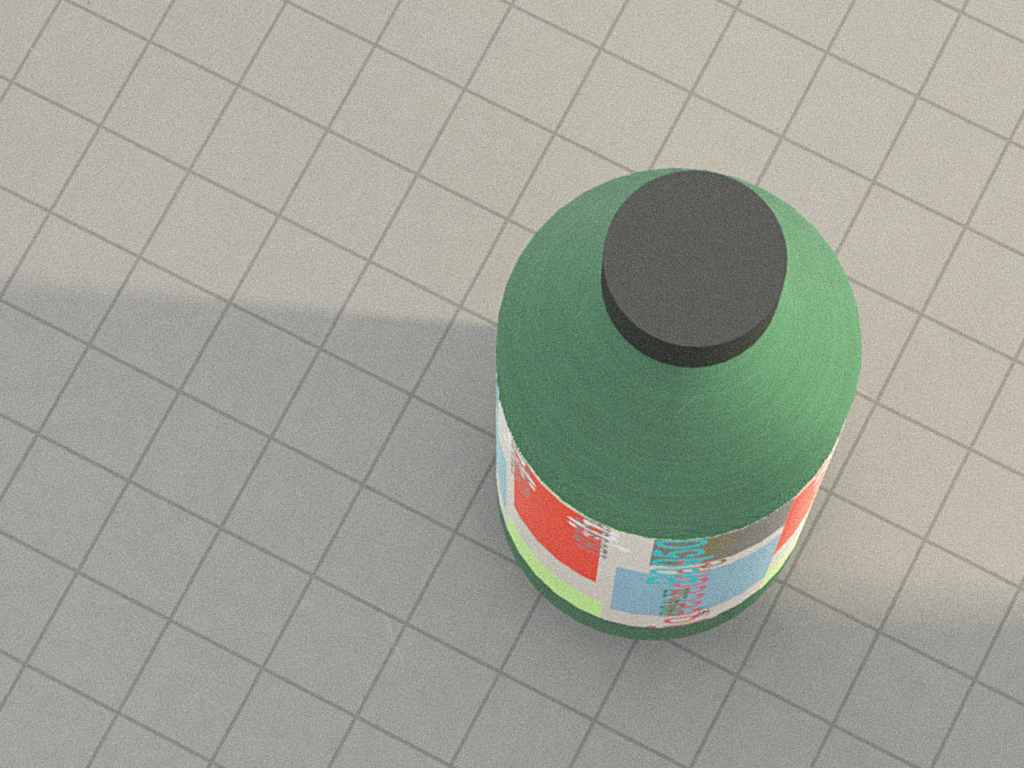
**how far away is the bottle near (668, 398) from the camera in this shot
Measure in m.**
0.557 metres

**How much distance separates the camera from the point at (563, 508), in m?**
0.600 metres

**How far does the camera sit from the point at (639, 669), in m?**
0.688 metres

